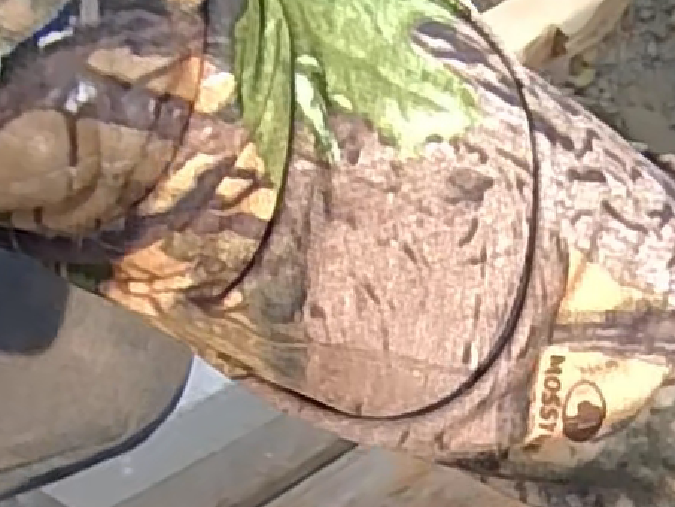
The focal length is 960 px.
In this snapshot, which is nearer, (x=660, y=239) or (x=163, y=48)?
(x=163, y=48)

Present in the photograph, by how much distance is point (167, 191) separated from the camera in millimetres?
172

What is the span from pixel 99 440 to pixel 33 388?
0.035m

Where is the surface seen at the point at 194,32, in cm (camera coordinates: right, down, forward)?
(-2.3, -3.7, 16.6)

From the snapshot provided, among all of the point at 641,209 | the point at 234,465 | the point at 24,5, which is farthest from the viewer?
the point at 234,465

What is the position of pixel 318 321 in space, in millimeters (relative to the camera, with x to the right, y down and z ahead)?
(-3, 14, 194)

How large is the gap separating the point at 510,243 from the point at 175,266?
0.220 feet

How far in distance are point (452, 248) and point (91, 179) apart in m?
0.069

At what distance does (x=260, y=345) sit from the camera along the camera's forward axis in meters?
0.201

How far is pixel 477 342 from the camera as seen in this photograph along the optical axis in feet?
0.654

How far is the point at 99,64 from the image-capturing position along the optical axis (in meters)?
0.156

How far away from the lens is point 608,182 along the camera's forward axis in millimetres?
201

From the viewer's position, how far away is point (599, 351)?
0.204 metres

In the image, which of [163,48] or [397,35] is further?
[397,35]

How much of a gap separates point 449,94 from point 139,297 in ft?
0.243

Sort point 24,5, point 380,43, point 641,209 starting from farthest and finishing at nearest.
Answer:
point 641,209
point 380,43
point 24,5

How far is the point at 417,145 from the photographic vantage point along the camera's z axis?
186mm

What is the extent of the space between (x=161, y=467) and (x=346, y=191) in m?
0.483

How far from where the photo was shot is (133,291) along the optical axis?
195 millimetres

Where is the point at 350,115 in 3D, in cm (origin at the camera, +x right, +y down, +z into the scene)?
(0.3, -2.6, 18.2)

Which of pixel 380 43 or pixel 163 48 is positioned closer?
pixel 163 48

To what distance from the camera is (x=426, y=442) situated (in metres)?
0.208

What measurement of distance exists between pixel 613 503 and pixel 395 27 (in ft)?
0.414
